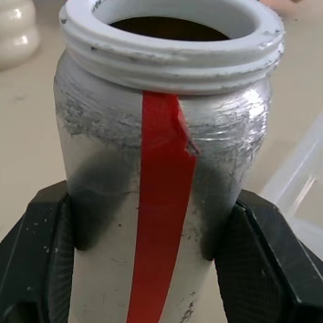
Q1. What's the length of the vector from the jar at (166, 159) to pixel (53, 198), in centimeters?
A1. I'd say 3.1 cm.

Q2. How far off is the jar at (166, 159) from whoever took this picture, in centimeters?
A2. Maybe 6.4 cm.

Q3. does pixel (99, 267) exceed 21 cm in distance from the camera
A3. no

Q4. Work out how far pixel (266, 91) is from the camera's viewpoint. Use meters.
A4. The depth is 0.071 m.

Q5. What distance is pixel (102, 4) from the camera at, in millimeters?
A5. Roughly 74 mm.

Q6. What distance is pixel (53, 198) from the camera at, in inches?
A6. About 3.1 in.

